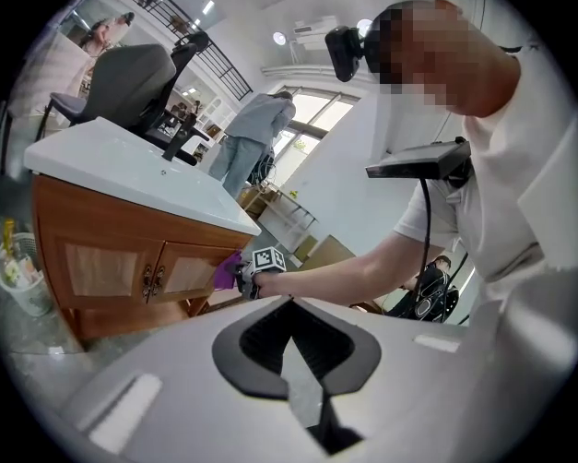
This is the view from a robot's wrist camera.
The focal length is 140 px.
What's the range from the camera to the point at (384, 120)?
roughly 143.0 cm
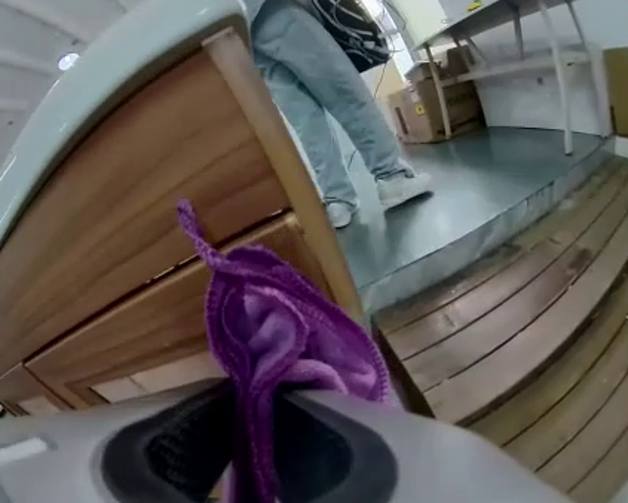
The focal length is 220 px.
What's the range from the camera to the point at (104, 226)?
roughly 9.0 cm
